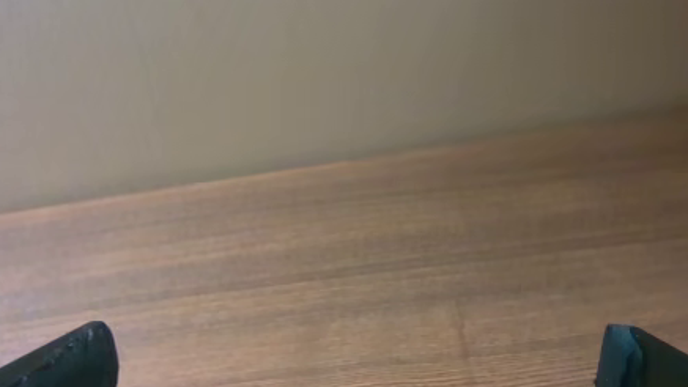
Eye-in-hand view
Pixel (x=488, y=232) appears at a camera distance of 44.9 cm.
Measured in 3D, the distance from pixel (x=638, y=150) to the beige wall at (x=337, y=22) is 35.9 cm.
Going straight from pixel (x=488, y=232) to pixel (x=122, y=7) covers 45.8 cm.
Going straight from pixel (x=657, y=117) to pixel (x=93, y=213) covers 68.9 cm.
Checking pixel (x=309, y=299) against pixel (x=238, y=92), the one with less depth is pixel (x=309, y=299).
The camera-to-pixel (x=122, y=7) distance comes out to 56.1 cm.
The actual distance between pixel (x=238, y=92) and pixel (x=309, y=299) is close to 30.1 cm.
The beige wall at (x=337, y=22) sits 57.3 cm from the camera.
